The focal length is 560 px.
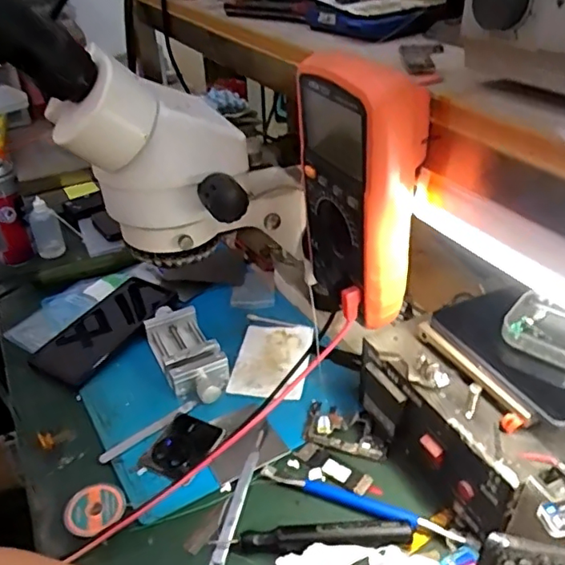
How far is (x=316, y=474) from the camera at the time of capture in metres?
0.473

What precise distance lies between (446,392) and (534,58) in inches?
9.47

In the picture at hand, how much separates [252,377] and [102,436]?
0.506ft

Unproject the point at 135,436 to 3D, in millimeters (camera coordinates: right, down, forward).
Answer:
(-132, 138, 502)

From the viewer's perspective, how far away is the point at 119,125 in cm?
39.1

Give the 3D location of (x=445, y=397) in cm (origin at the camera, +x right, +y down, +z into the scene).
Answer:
(12.1, 8.5, 42.5)

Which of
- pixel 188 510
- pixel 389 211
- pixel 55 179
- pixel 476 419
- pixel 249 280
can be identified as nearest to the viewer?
pixel 389 211

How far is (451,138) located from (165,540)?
13.87 inches

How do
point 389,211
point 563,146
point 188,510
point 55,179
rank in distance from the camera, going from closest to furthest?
point 563,146 → point 389,211 → point 188,510 → point 55,179

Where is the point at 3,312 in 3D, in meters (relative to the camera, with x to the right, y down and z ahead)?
(-0.340, 0.036, 0.672)

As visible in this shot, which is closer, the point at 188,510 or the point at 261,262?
the point at 188,510

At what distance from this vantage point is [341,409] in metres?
0.538

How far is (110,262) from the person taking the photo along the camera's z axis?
72.5cm

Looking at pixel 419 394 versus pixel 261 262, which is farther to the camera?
pixel 261 262

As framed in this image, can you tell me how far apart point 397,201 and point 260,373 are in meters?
0.280

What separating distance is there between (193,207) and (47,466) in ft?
0.856

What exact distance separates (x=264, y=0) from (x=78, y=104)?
27.3cm

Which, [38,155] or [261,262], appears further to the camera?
[38,155]

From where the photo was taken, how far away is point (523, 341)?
42.2 centimetres

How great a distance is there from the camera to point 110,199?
1.476 feet

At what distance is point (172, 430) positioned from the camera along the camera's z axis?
50.4cm

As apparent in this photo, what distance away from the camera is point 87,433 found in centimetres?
51.6

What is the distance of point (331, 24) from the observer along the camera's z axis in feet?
1.540
